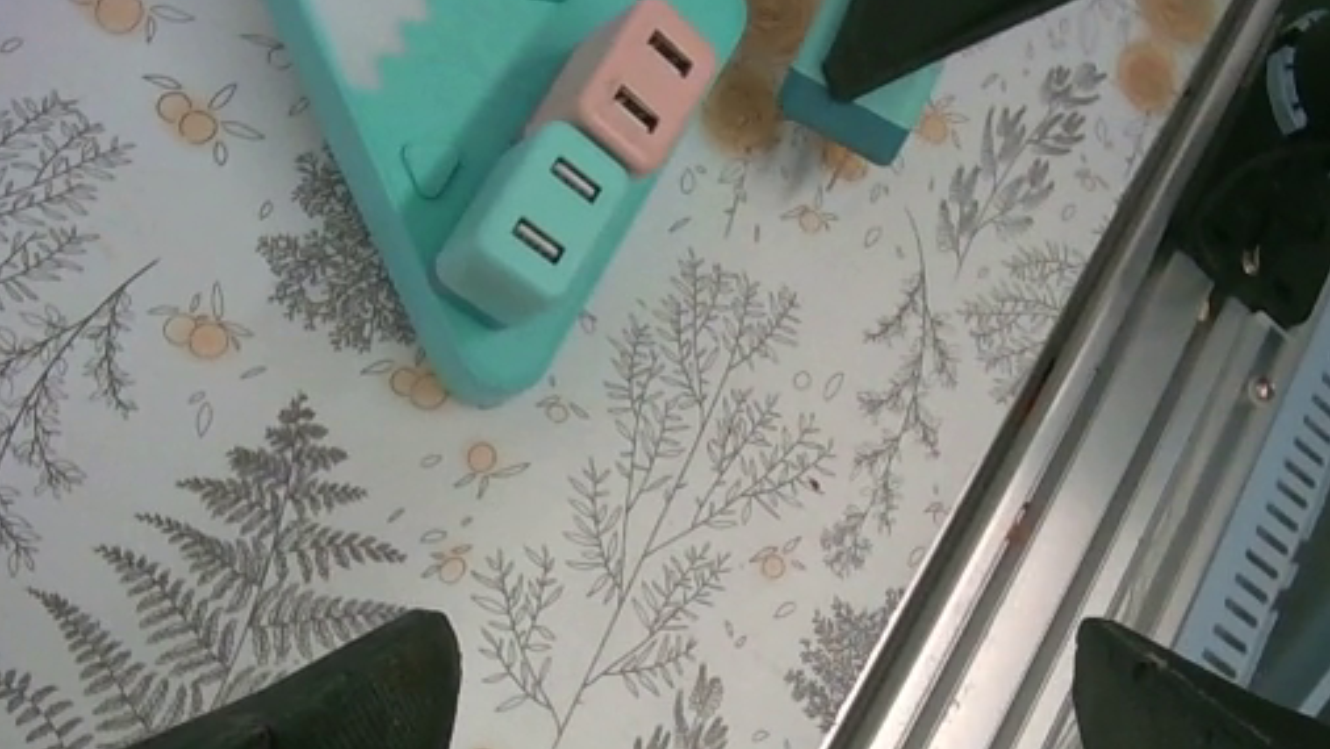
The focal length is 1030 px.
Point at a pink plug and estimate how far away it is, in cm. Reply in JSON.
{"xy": [632, 85], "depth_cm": 24.7}
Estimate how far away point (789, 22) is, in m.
0.356
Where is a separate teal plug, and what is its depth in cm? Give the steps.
Pixel: (519, 253)
Opposite edges: (486, 317), (594, 145)
Size in the image = √((594 − 486)² + (317 − 145)²) = 203 px
Real size ≈ 5.0 cm
Distance from the camera = focal length × real size ÷ size in the image = 1030 × 5.0 ÷ 203 = 25.4 cm
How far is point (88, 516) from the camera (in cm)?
26.8
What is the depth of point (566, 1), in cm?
28.8
